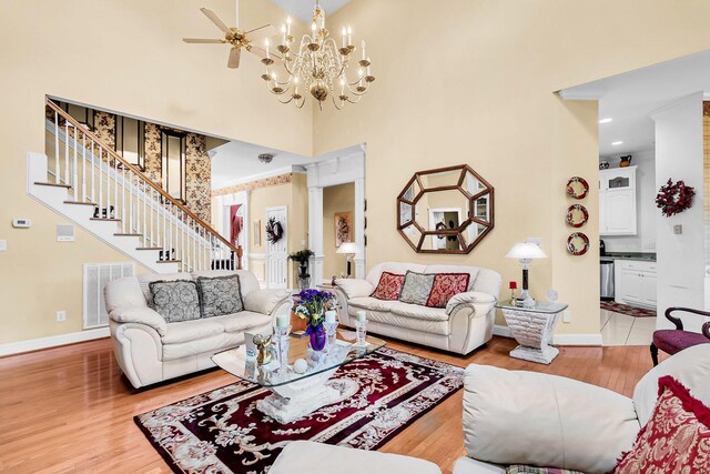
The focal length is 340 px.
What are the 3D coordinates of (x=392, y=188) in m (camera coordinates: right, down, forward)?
(0.60, -0.79, 5.55)

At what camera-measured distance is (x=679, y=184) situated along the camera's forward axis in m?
4.28

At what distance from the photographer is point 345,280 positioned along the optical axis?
4.81 meters

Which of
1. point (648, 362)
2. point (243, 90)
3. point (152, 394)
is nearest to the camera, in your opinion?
point (152, 394)

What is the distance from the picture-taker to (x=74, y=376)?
3.16 metres

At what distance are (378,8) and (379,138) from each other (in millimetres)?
2220

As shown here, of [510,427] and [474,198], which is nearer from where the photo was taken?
[510,427]

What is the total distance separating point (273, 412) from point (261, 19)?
20.6 feet

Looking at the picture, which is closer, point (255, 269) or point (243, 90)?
point (243, 90)

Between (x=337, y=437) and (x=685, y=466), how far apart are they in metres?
1.79

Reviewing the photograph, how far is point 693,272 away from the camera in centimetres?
414

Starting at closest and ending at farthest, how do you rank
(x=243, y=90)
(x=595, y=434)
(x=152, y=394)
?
(x=595, y=434), (x=152, y=394), (x=243, y=90)

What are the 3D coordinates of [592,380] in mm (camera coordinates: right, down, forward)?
(2084, 1253, 3004)

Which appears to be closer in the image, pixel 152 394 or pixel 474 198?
pixel 152 394

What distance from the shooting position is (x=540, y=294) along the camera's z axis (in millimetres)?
4109

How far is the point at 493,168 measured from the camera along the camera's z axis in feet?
14.6

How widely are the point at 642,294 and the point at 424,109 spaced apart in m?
4.90

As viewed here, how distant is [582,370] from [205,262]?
539 centimetres

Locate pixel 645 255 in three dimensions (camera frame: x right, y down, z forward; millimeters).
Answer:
(5110, 332, 6043)

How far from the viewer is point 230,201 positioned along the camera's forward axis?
9.89 meters

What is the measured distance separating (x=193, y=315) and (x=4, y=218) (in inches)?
96.0

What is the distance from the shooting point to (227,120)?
5570 mm

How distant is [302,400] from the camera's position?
247 cm
